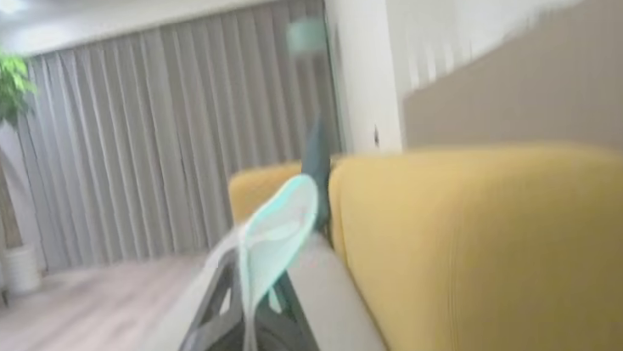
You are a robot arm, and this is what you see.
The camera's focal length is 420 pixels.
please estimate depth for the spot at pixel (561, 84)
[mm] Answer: 784
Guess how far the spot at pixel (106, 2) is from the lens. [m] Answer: 3.629
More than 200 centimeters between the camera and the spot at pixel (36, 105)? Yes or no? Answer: yes
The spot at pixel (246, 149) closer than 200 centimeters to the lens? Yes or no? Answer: no
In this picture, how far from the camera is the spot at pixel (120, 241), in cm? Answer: 375.7
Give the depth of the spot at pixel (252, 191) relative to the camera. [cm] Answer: 290.6
